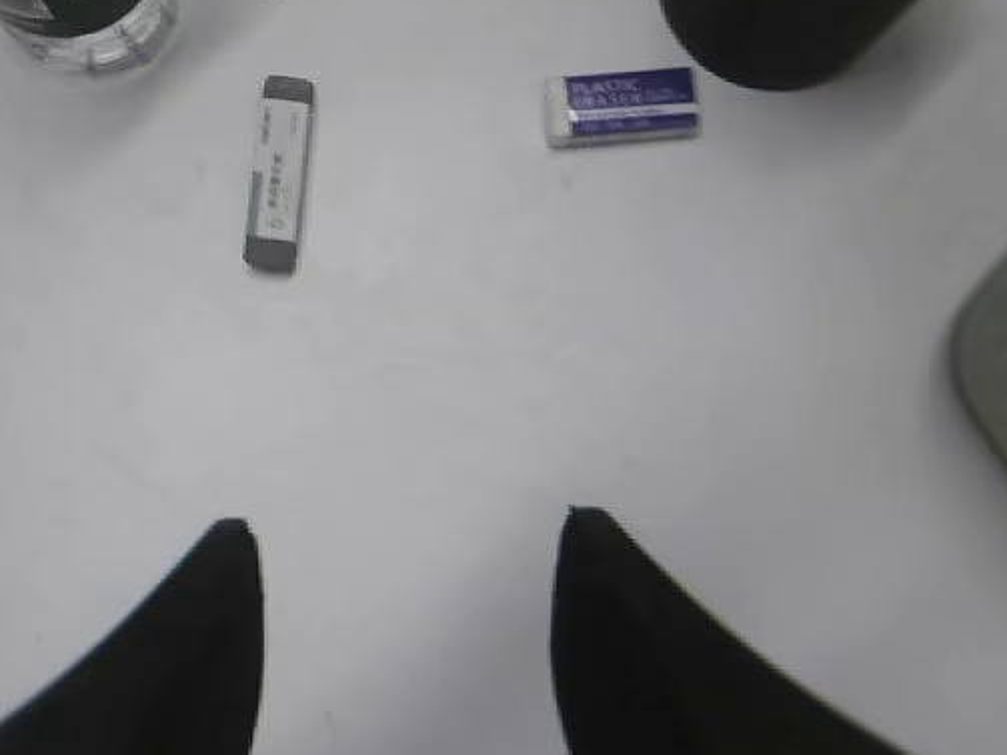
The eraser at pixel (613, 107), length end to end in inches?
1.9
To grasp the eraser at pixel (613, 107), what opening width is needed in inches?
0.8
